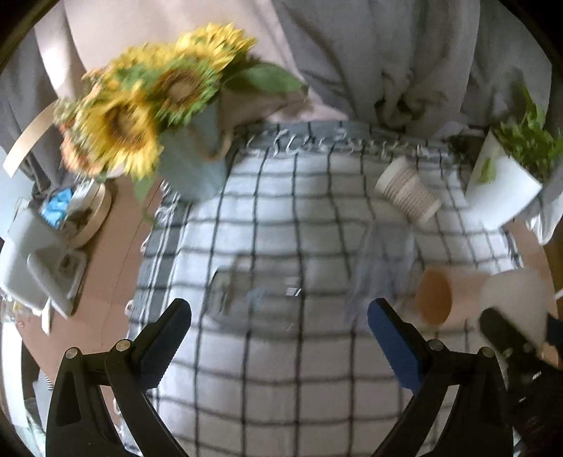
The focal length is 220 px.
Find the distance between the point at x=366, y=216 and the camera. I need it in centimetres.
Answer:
Around 29.7 centimetres.
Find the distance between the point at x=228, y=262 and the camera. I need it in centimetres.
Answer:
Around 27.8 centimetres.
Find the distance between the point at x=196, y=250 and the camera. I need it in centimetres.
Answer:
Around 28.9 centimetres.
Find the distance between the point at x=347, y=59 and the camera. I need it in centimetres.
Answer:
Around 23.9 centimetres.
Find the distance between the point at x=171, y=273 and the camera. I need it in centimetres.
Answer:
Around 27.4 centimetres.
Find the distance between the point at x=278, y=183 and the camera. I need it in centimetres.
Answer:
Around 34.4 centimetres.
